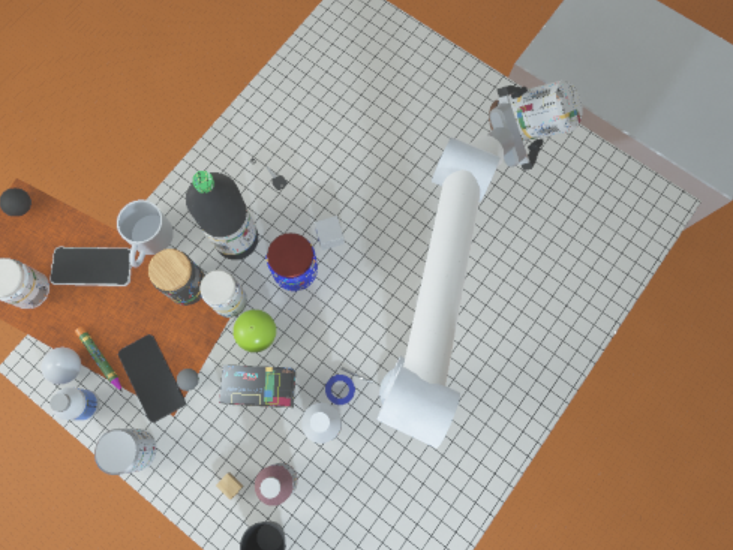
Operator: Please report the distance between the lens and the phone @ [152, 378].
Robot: 121.0 centimetres
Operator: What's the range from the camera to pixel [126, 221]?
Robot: 123.8 centimetres
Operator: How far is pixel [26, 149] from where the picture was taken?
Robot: 224.0 centimetres
